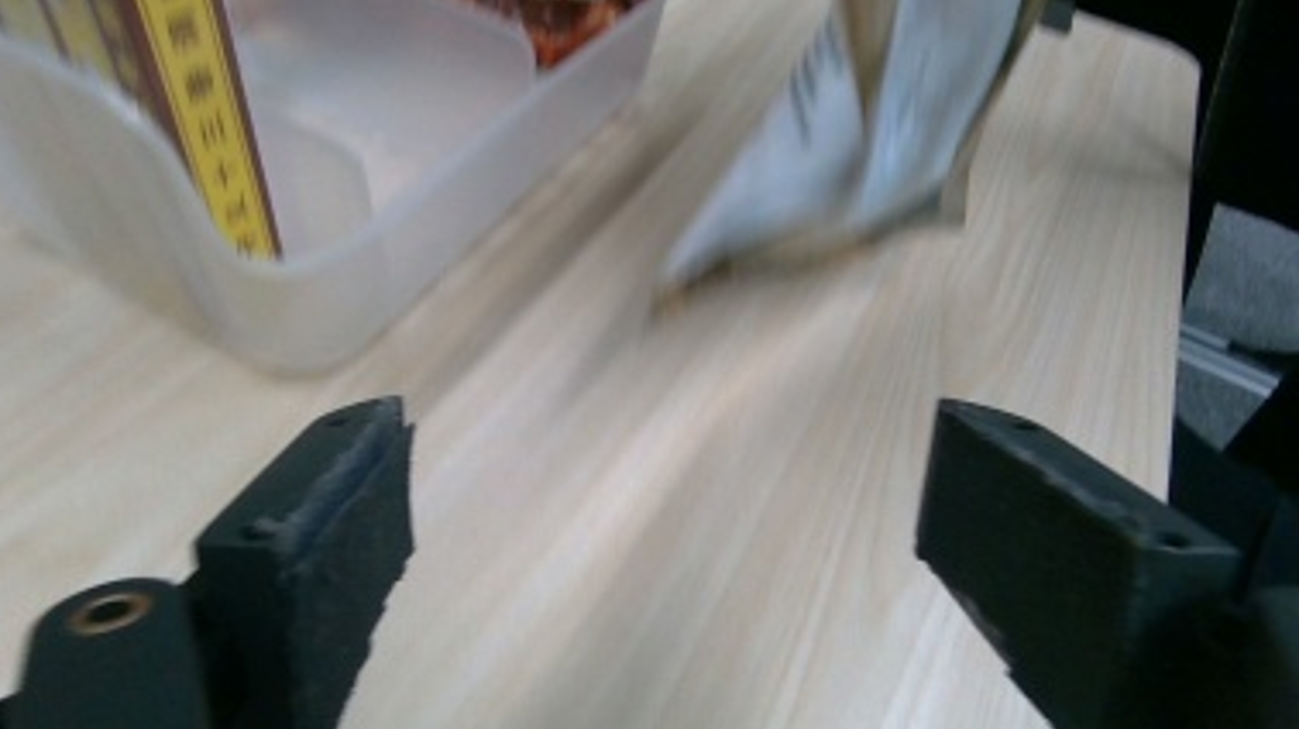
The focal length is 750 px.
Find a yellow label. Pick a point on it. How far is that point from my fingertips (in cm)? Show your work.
Where the fingertips would meet: pixel (669, 441), depth ≈ 11.2 cm
Yellow label: pixel (183, 42), depth ≈ 15.5 cm
Ahead = object depth - fingertip depth = 15.5 - 11.2 = 4.3 cm
Right of the fingertips ≈ -9.8 cm
Down from the fingertips ≈ -8.1 cm
Straight-line distance = sqrt(ahead^2 + right^2 + down^2) = sqrt(4.3^2 + (-9.8)^2 + (-8.1)^2) = 13.4 cm
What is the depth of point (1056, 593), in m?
0.075
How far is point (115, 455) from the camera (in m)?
0.191
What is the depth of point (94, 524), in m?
0.180
